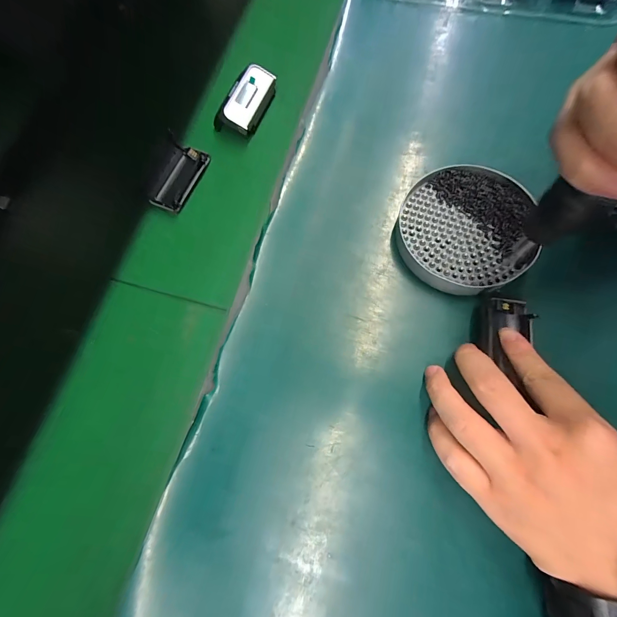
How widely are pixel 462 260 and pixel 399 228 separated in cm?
5.9

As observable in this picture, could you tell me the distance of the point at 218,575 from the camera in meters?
0.23

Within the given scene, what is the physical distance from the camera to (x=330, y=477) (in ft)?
0.78

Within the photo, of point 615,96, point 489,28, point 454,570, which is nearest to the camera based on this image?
point 615,96

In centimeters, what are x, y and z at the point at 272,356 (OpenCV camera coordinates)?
(-3.0, 4.0, 26.4)

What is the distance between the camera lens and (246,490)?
0.789 ft

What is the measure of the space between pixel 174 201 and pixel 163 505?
270 millimetres

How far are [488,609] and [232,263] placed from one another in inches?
12.82

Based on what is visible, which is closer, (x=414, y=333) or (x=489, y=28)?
(x=414, y=333)

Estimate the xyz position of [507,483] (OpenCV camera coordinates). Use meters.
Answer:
(0.116, 0.102, 0.185)

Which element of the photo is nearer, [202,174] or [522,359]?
[522,359]

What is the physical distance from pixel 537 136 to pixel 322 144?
8.24 inches

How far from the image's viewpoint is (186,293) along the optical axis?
0.976 ft

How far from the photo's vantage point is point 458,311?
26.7cm

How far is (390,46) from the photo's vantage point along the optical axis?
35.8 centimetres

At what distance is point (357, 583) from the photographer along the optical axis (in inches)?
8.52

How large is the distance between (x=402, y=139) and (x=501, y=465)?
0.981 feet

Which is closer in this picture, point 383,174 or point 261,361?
point 261,361

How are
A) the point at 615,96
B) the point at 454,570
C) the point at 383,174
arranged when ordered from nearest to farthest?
1. the point at 615,96
2. the point at 454,570
3. the point at 383,174

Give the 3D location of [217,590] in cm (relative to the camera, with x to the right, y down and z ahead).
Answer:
(-6.4, 19.8, 22.2)

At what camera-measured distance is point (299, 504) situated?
0.23 meters

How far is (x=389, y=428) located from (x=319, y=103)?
1.059 ft

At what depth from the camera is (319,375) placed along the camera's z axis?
0.850ft
